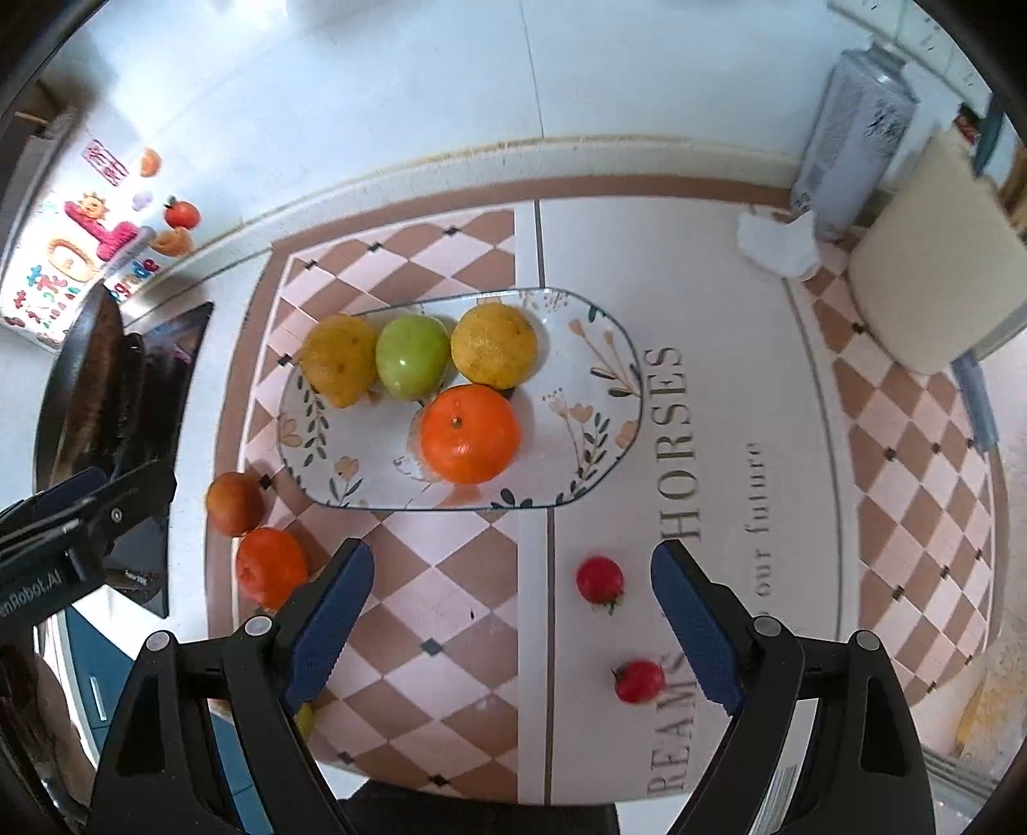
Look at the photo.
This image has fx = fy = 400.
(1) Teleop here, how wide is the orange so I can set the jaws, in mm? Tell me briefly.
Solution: About 62 mm across.
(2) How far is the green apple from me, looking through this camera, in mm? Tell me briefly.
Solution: It's roughly 252 mm from the lens.
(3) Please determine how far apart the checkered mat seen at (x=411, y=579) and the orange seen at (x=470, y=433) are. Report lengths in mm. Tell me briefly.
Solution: Estimated: 120 mm.
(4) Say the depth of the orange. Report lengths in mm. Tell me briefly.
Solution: 229 mm from the camera.
